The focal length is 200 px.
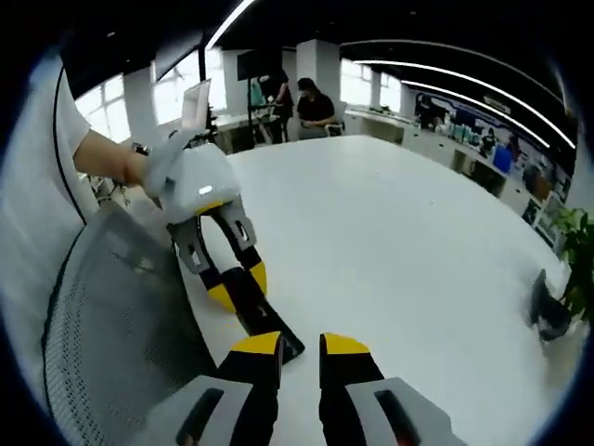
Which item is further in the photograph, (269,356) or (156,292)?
(156,292)

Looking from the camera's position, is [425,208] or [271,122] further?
[271,122]

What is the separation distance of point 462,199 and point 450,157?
6.596 feet

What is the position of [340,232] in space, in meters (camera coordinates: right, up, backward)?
(0.076, 0.009, -0.350)

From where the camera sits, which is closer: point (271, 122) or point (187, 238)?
point (187, 238)

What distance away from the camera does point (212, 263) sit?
209 millimetres

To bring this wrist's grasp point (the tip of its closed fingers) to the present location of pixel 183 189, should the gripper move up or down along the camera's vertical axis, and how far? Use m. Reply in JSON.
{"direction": "up", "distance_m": 0.091}

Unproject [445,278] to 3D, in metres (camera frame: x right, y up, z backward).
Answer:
(0.251, -0.069, -0.261)

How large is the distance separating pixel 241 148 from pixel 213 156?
2349mm

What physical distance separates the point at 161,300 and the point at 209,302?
9.0 centimetres

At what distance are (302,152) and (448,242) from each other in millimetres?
605

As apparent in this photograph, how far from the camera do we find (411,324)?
0.688ft

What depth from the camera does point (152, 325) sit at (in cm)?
19.9

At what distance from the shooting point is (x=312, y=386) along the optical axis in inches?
6.38

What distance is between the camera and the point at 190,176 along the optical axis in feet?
0.415

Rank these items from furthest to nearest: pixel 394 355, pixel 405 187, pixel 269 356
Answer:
pixel 405 187
pixel 394 355
pixel 269 356

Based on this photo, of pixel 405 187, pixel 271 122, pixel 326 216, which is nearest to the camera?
pixel 326 216

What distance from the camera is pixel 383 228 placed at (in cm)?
36.1

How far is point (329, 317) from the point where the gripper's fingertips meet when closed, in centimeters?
11.3

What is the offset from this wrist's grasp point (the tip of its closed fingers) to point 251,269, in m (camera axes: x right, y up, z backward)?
(-0.067, 0.018, -0.097)

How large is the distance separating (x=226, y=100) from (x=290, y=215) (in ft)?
13.547

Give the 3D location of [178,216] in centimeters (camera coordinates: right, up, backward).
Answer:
(-9.4, 1.6, -13.3)

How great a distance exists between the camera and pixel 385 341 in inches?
7.77

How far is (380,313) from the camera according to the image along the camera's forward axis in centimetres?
22.7

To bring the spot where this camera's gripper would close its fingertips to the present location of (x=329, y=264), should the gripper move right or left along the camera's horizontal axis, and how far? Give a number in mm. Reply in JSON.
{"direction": "right", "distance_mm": 35}

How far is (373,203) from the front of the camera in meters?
0.432

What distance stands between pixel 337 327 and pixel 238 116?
2.678 metres
